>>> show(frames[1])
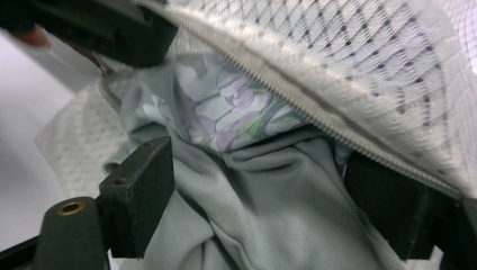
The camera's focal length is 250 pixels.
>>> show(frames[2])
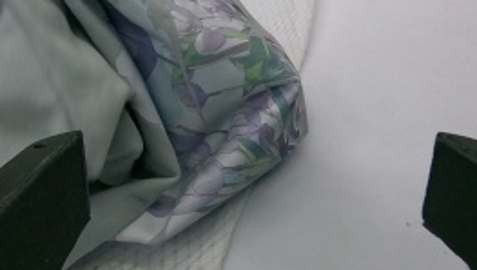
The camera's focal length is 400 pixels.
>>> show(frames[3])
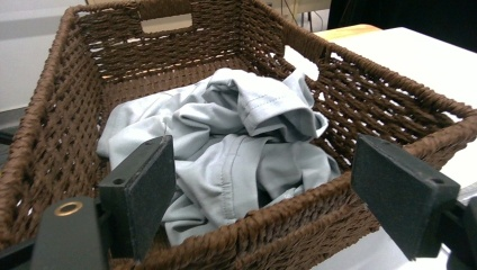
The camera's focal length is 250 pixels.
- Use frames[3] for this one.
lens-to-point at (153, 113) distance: 29 cm
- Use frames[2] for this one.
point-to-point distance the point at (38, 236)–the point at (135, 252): 12 cm
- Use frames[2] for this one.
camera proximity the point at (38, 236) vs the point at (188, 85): The point at (38, 236)
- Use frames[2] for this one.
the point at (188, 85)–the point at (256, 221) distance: 8 cm
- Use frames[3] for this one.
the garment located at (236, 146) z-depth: 19 cm
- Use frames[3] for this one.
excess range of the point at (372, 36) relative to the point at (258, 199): 37 cm
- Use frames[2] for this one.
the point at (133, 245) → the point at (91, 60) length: 9 cm
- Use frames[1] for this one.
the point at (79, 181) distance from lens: 14 cm
